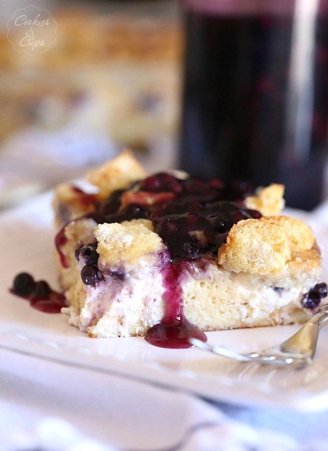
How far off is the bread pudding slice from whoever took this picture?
Approximately 28.5 centimeters.

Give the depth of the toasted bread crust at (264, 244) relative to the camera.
Approximately 28.5 centimeters.

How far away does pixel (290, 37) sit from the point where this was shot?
Approximately 40.5 centimeters.

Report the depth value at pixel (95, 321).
Approximately 28.2 centimeters.

